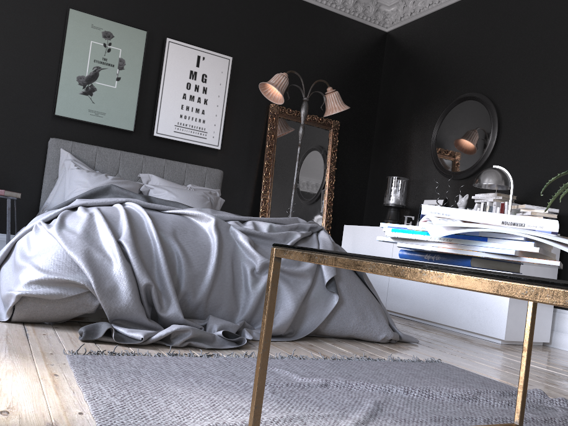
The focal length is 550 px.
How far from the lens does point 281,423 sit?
1704 mm

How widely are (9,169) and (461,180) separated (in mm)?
4497

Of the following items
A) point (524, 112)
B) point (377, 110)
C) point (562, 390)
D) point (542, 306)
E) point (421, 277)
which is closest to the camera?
point (421, 277)

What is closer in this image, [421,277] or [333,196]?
[421,277]

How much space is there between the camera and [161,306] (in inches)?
114

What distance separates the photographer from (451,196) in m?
5.88

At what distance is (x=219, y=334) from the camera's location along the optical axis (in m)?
2.84

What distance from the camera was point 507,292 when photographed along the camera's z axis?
2.63 ft

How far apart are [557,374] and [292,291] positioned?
168cm

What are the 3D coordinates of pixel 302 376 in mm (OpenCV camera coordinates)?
(78, 700, 2335)

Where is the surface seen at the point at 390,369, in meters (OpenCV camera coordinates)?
(0.54, 0.79, 2.75)

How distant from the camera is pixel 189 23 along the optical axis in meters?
6.07

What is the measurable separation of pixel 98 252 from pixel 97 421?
1.48 m

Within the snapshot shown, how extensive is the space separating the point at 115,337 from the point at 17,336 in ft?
1.39

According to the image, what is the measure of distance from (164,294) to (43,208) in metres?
2.69

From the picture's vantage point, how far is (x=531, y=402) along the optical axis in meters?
2.41

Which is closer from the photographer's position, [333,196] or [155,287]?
[155,287]

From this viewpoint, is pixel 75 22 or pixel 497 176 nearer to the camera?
pixel 497 176

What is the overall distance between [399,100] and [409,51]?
0.60m

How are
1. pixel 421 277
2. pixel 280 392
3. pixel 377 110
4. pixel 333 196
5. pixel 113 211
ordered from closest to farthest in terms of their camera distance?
pixel 421 277
pixel 280 392
pixel 113 211
pixel 333 196
pixel 377 110

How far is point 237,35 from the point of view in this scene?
20.8ft

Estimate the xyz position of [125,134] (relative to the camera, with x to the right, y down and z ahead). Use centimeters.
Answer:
(-164, -82, 575)

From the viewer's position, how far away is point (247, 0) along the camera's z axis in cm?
639
